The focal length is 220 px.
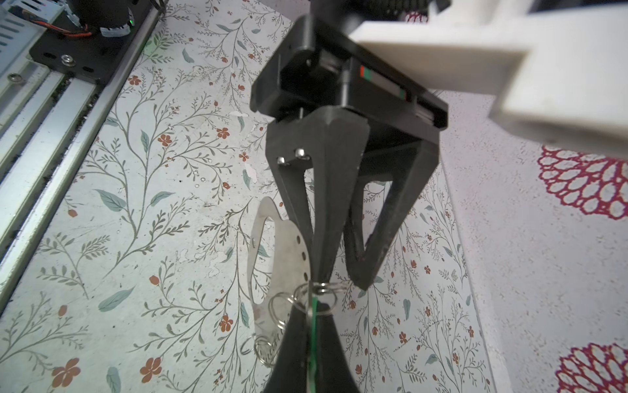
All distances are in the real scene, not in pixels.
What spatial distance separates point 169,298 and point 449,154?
2.432ft

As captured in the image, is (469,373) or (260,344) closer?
(260,344)

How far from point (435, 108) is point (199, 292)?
0.938 feet

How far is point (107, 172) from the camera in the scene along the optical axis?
255 millimetres

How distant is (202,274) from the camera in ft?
0.868

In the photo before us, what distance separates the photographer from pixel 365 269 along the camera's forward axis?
0.413ft

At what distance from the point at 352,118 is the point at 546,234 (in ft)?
1.944

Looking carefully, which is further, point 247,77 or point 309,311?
point 247,77

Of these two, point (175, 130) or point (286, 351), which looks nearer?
point (286, 351)

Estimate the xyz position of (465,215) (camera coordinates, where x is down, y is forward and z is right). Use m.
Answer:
(0.061, 0.583, 0.408)

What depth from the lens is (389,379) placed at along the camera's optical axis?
0.331 meters

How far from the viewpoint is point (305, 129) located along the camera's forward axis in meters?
0.092

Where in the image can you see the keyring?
(285, 259)

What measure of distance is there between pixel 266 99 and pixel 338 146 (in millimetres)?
46

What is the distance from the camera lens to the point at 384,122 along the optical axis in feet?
0.308

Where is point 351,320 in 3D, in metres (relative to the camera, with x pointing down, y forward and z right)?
(0.183, 0.333, 0.060)

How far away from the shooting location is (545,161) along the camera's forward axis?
467 mm

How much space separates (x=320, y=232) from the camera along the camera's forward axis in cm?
9.8
